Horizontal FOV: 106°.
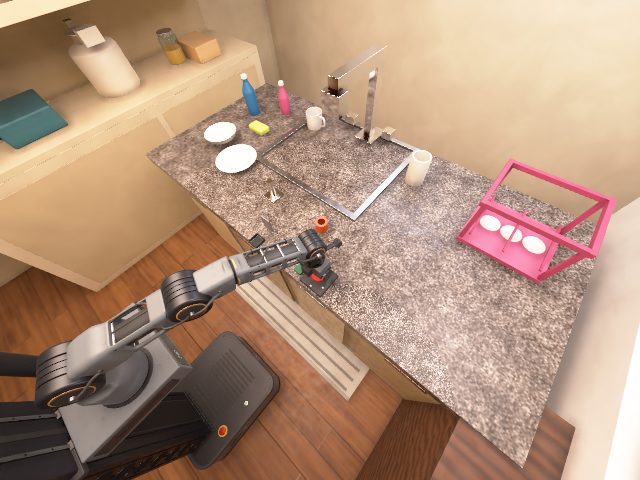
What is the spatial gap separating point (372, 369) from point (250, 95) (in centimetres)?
175.9

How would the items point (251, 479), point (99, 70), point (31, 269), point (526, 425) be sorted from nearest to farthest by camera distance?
point (526, 425)
point (251, 479)
point (99, 70)
point (31, 269)

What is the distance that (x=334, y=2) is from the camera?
6.461ft

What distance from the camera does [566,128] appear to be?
1.555 m

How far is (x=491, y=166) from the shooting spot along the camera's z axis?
6.623 ft

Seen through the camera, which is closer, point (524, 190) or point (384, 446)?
point (384, 446)

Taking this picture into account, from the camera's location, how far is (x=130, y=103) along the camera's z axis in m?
1.509

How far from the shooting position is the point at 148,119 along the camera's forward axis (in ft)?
5.177

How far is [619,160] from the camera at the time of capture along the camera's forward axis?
4.899 ft

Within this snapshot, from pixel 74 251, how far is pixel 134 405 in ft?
5.163

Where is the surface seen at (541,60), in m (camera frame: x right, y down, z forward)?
(1.298, -1.052, 1.428)

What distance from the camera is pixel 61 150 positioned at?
4.421ft

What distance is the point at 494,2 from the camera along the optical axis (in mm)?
1397

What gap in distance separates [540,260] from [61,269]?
2.679m

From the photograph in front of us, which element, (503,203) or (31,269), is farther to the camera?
(31,269)

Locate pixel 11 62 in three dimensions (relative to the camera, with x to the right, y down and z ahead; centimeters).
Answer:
(-178.4, -102.7, 140.9)

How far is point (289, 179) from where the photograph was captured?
46.69 inches

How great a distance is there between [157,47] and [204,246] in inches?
61.62

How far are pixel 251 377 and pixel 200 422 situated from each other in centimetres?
29.3

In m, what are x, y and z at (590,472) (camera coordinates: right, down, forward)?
(0.624, 0.537, 0.562)

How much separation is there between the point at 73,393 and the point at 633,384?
1.328m

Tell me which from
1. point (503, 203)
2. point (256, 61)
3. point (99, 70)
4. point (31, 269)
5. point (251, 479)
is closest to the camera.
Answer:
point (503, 203)

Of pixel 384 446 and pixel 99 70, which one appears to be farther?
pixel 99 70
